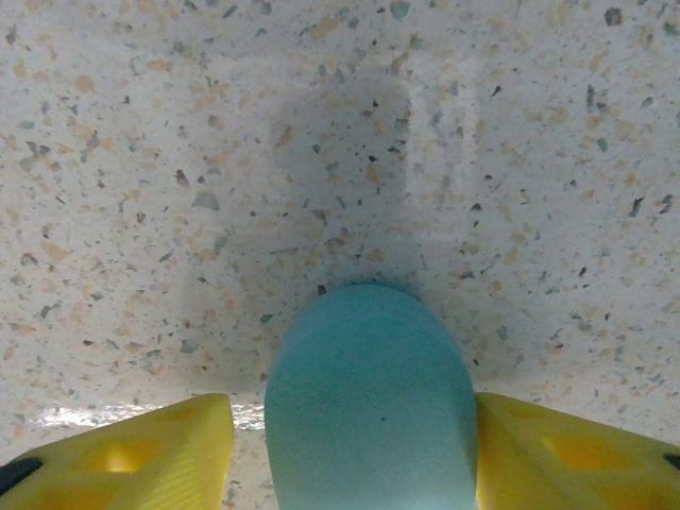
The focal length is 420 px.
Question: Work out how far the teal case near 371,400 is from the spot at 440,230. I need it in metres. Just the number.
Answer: 0.04

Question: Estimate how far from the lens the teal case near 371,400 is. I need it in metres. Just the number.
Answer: 0.07

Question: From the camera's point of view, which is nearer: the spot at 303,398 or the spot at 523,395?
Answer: spot at 303,398

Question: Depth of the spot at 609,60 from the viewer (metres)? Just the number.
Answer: 0.08

